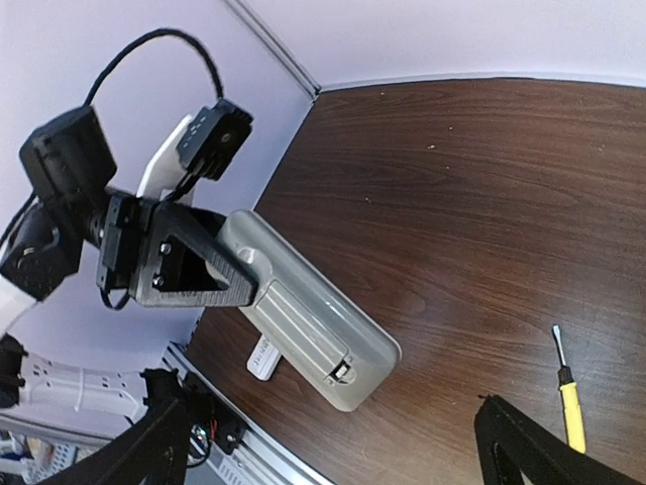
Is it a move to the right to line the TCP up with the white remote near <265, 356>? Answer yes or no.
No
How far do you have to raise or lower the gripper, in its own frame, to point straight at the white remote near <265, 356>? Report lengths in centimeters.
Down 28.2 centimeters
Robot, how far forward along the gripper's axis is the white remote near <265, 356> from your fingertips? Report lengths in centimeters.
33.1 centimeters
